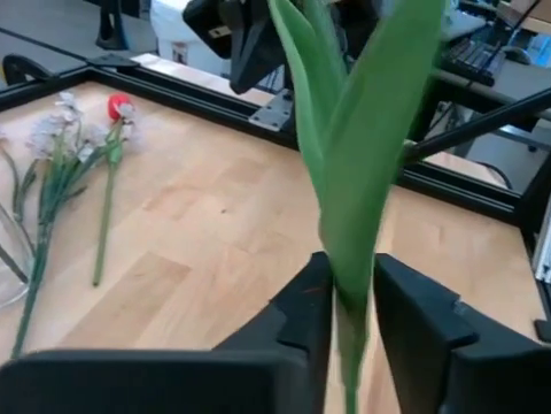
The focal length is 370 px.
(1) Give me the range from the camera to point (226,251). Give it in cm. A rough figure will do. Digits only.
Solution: 39
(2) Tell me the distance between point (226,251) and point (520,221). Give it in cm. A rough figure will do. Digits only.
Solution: 43
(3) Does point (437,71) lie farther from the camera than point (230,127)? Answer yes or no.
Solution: yes
